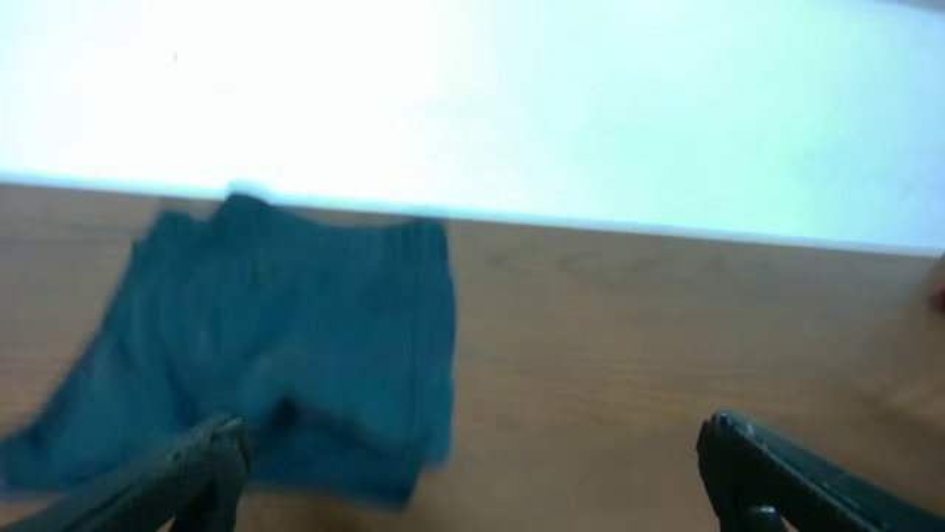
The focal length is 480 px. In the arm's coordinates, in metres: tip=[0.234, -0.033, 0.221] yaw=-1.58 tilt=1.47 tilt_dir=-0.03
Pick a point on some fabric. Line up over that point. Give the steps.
Fabric: pixel (281, 319)
Going straight down, the gripper lands: below the picture
Gap right in the picture: about -0.105 m
Gap up in the picture: about 0.193 m
Picture right, in the arm's axes = (cos(yaw), sin(yaw)) = (cos(-1.58), sin(-1.58)) = (-0.009, -1.000)
Picture up, in the arm's axes = (-sin(yaw), cos(yaw)) = (1.000, -0.009)
Move = gap right * picture right + gap up * picture up = -0.105 * (-0.009, -1.000) + 0.193 * (1.000, -0.009) = (0.194, 0.103) m
New position = tip + move = (0.234, -0.033) + (0.194, 0.103) = (0.428, 0.070) m
Distance to move = sqrt(0.194^2 + 0.103^2) = 0.220 m
Lined up to begin with (within 0.02 m)? 0.220 >= 0.02, so no
